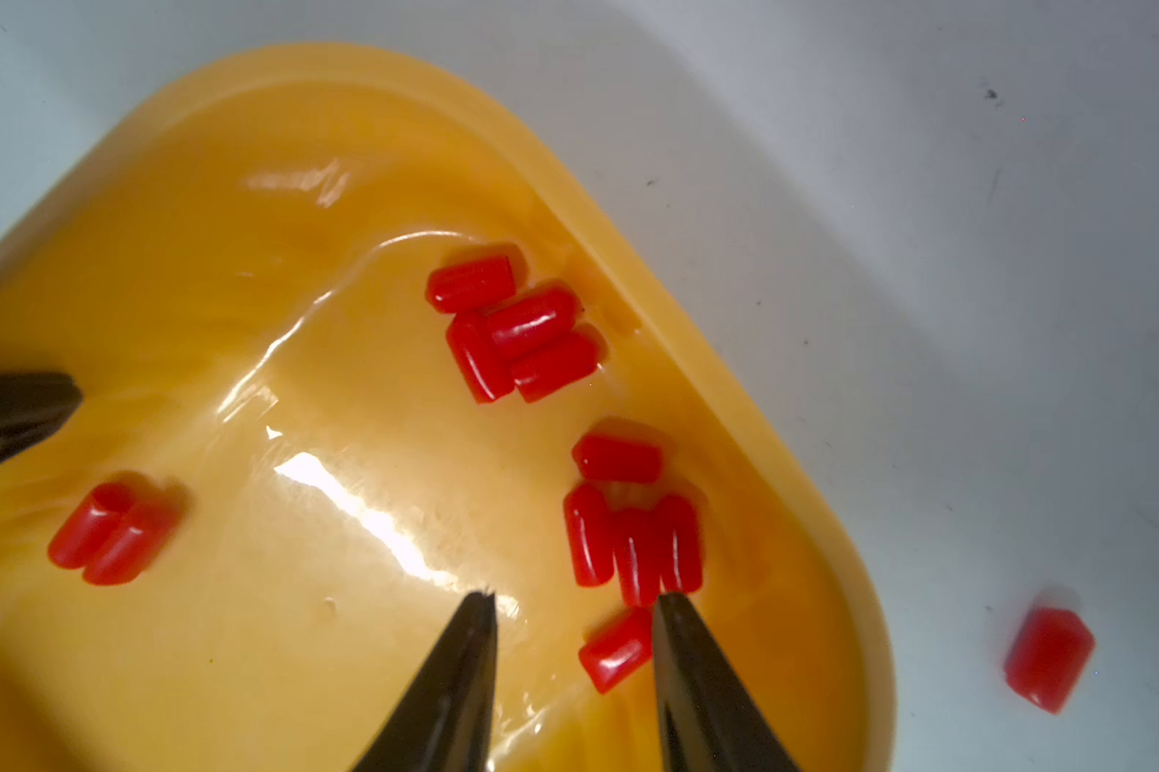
The lone sleeve at <1049, 659> length?
a. 26 mm b. 14 mm
Answer: a
camera to the lone sleeve at <1049, 659> distance pls
a. 131 mm b. 63 mm c. 30 mm d. 274 mm
Answer: a
